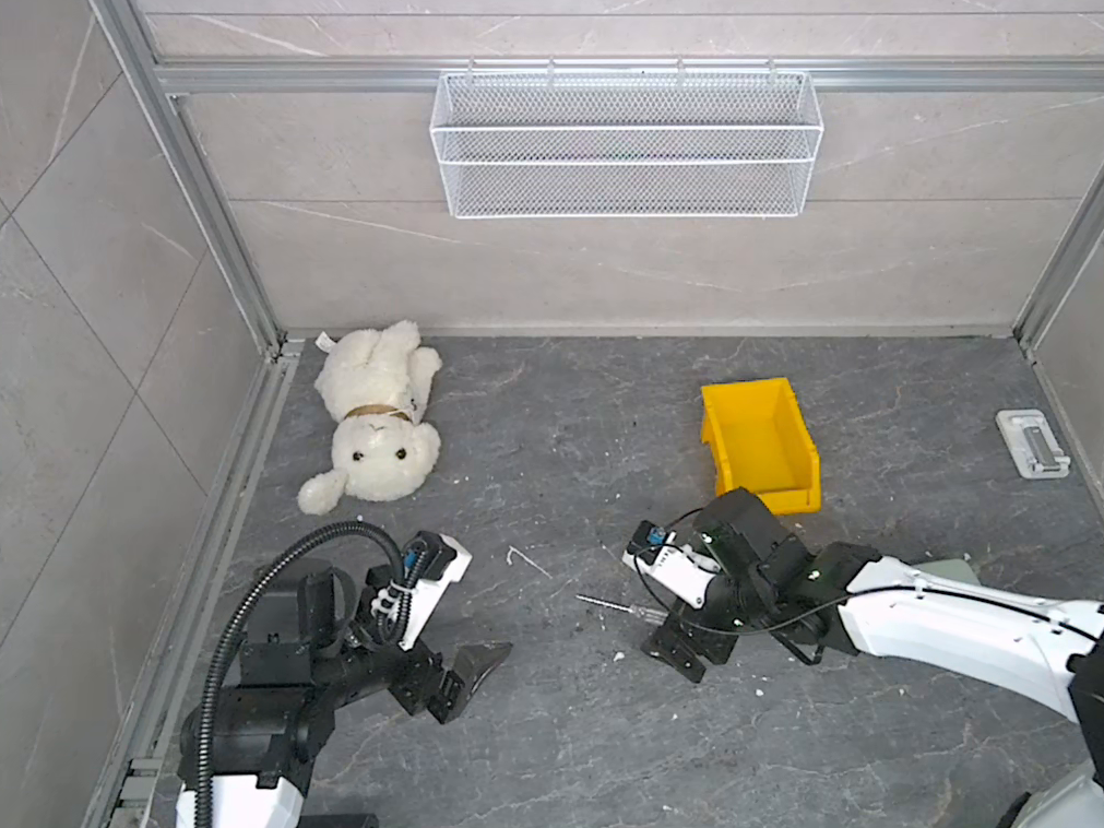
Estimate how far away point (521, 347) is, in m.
1.22
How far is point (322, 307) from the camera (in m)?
1.24
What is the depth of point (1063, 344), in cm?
121.7
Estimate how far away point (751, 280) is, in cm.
120.2
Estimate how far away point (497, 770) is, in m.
0.83
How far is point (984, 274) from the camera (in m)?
1.19
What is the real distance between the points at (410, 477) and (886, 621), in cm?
63.1
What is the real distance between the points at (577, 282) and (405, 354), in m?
0.28
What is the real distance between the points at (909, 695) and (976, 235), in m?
0.65
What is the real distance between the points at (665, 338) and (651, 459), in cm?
23.8
